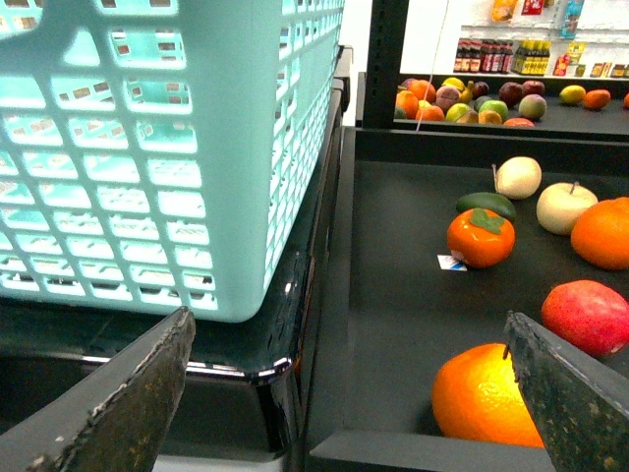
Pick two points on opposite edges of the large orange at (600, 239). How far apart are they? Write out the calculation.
Actual size ≈ 9.2 cm
Opposite edges: (600, 202), (600, 266)
Apparent size = 266 - 202 = 64 px
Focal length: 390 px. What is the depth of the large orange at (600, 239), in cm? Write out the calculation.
Distance from the camera = focal length × actual size / apparent size = 390 × 9.2 / 64 = 56.1 cm
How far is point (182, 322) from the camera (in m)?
0.09
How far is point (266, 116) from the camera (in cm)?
13.7
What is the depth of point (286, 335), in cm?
19.7
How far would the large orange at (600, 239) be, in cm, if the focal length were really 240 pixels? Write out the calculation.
Distance from the camera = focal length × actual size / apparent size = 240 × 9.2 / 64 = 34.5 cm
